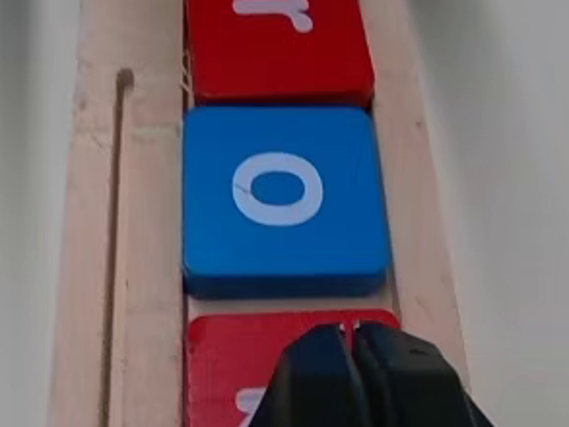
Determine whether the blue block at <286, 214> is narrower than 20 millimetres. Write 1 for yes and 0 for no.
0
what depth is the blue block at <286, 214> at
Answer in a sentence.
Measured from the camera, the blue block at <286, 214> is 12.1 centimetres away.
